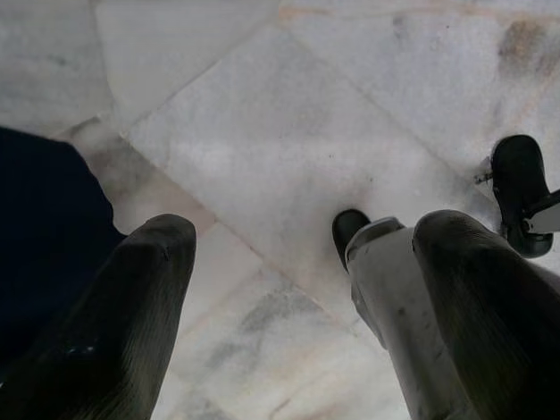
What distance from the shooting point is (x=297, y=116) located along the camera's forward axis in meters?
0.590

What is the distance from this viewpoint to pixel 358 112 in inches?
22.93

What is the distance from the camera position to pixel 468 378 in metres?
0.074

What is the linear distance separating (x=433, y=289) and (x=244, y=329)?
1.919ft

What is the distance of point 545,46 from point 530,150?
211 mm

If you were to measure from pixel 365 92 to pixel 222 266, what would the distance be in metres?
0.373

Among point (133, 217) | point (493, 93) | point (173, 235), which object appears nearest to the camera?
point (173, 235)

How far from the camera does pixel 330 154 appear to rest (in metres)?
0.592

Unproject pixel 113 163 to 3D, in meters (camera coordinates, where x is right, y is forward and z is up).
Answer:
(-0.286, 0.628, 0.081)

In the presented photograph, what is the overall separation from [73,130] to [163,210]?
0.211 m

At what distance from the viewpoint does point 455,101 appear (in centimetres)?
56.9

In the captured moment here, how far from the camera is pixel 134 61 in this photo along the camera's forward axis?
607 millimetres

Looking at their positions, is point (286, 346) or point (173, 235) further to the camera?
point (286, 346)

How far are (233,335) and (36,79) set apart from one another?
565 mm

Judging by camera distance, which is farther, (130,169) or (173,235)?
(130,169)

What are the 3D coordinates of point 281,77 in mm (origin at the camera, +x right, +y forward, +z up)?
(4, 587, 215)

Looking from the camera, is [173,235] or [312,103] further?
[312,103]

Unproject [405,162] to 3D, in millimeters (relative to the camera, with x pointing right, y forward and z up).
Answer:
(203, 584, 77)

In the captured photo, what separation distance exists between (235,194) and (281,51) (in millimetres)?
243

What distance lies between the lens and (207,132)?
0.605 metres

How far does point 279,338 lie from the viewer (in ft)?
2.067

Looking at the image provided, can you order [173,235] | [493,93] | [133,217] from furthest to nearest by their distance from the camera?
[133,217] → [493,93] → [173,235]

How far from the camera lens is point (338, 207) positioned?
1.963 ft
